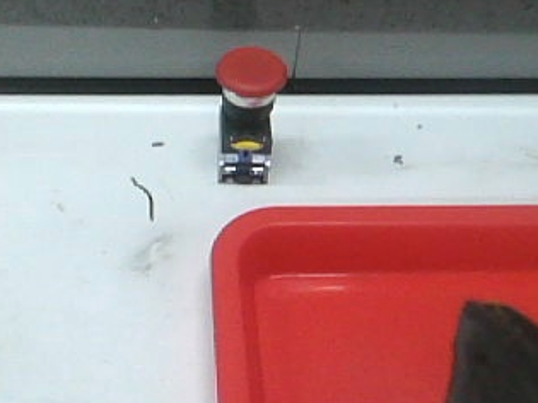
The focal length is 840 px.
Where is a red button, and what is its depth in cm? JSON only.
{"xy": [251, 72], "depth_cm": 44.6}
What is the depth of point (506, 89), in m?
0.569
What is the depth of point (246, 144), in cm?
46.7
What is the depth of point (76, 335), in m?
0.411
